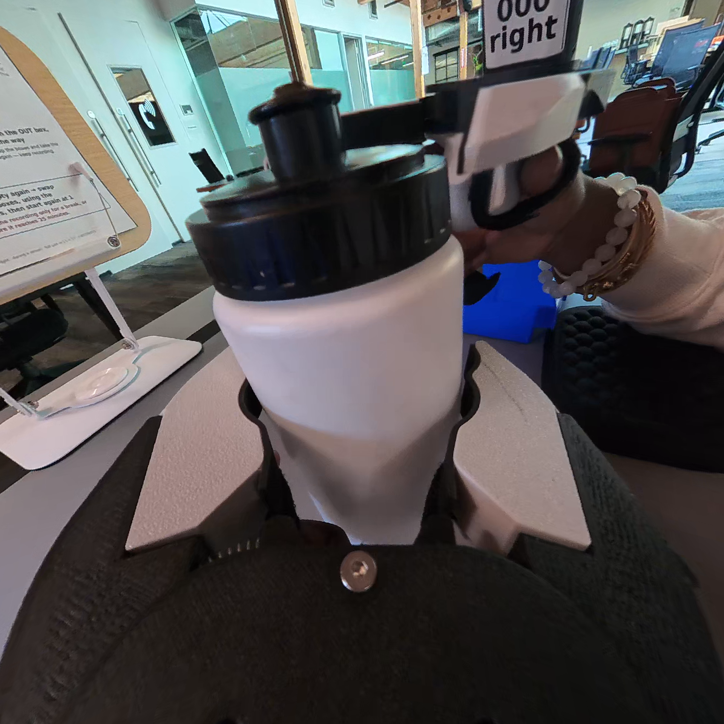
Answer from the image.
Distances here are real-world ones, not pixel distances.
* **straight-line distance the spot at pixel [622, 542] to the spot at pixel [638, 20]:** 301.6 in
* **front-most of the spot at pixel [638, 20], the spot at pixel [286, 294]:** the spot at pixel [286, 294]
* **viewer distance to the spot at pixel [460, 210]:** 6.4 in
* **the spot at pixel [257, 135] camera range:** 182.6 in
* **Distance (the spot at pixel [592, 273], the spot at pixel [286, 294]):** 9.7 in
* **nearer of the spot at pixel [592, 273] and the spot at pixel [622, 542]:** the spot at pixel [622, 542]
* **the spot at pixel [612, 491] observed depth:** 2.6 in
